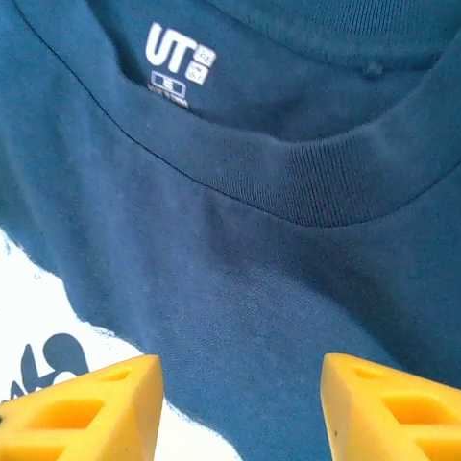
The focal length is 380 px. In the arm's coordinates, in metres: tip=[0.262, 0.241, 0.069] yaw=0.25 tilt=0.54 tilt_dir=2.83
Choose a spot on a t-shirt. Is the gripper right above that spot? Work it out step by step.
T-shirt: at (237, 189)
Where the gripper would land: (298, 310)
Gap right in the picture ≈ -0.022 m
Gap up in the picture ≈ 0.042 m
Picture right, in the arm's axes = (cos(yaw), sin(yaw)) = (cos(0.25), sin(0.25)) = (0.969, 0.247)
Picture up, in the arm's axes = (-sin(yaw), cos(yaw)) = (-0.247, 0.969)
Move = gap right × picture right + gap up × picture up = -0.022 × (0.969, 0.247) + 0.042 × (-0.247, 0.969) = (-0.032, 0.035) m
Target = tip + move = (0.262, 0.241) + (-0.032, 0.035) = (0.230, 0.276) m
Length of the move = √((-0.032)² + 0.035²) = 0.047 m
Lined up (within 0.02 m)? 0.047 ≥ 0.02, so no
